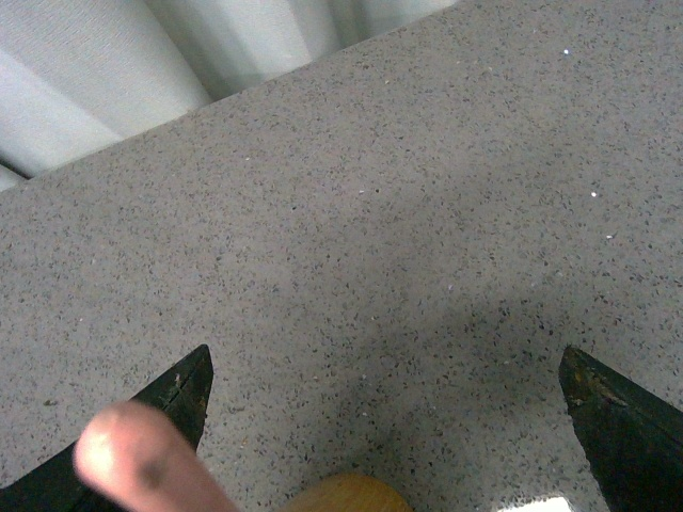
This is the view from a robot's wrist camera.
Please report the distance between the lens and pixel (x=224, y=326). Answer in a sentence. The estimated depth of pixel (x=224, y=326) from the camera is 0.266 meters.
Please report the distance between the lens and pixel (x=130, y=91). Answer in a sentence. The estimated depth of pixel (x=130, y=91) from the camera is 0.294 meters.
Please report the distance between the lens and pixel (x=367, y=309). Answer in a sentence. The estimated depth of pixel (x=367, y=309) from the camera is 0.249 meters.
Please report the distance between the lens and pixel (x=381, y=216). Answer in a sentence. The estimated depth of pixel (x=381, y=216) from the camera is 0.266 meters.
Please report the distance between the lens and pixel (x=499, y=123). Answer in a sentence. The estimated depth of pixel (x=499, y=123) from the camera is 0.268 meters.
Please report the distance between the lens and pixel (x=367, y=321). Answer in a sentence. The estimated depth of pixel (x=367, y=321) from the camera is 0.247 meters.
